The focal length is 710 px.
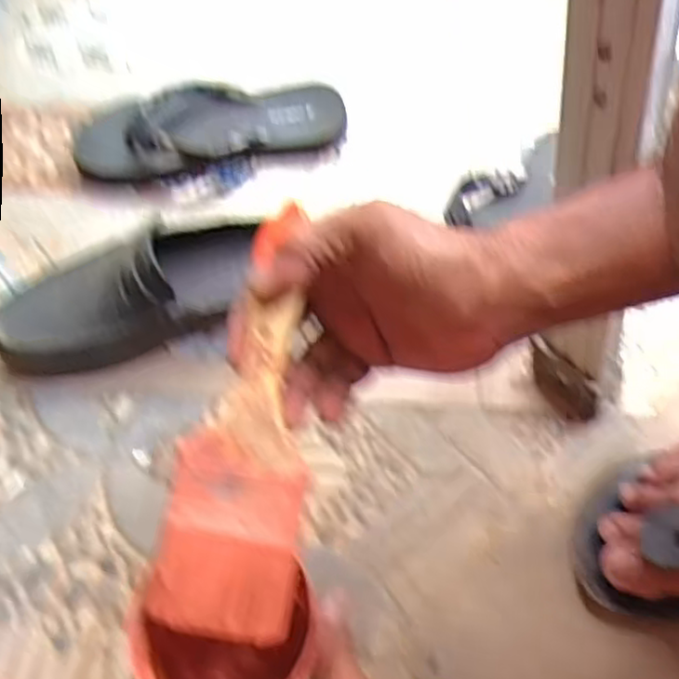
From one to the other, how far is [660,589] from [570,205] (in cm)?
26.9

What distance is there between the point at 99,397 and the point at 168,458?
0.247 feet

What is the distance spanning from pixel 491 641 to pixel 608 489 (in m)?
0.135

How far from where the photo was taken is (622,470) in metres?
0.506

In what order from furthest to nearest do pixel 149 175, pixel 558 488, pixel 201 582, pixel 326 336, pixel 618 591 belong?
1. pixel 149 175
2. pixel 558 488
3. pixel 618 591
4. pixel 326 336
5. pixel 201 582

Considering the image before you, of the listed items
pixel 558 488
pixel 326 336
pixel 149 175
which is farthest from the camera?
pixel 149 175

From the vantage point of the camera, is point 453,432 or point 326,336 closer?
point 326,336

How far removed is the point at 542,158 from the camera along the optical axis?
0.617 m

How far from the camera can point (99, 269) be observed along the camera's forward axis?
55.4cm

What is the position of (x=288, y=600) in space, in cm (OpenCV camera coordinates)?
(-2.3, 12.0, 32.8)

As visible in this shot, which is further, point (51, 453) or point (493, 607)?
point (51, 453)

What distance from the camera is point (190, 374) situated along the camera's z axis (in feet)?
1.841

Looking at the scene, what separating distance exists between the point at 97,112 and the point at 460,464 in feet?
1.615

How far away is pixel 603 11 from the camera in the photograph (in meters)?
0.334

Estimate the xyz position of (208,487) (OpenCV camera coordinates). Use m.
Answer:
(-0.061, 0.069, 0.330)

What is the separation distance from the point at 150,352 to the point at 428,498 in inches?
9.54

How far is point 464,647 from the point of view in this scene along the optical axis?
18.11 inches

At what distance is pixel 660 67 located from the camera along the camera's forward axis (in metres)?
0.351

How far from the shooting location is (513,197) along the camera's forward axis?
0.615 m

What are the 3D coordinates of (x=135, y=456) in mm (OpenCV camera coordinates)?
(-150, 86, 525)

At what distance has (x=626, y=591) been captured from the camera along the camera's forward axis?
0.459 meters

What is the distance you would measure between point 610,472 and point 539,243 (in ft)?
0.806
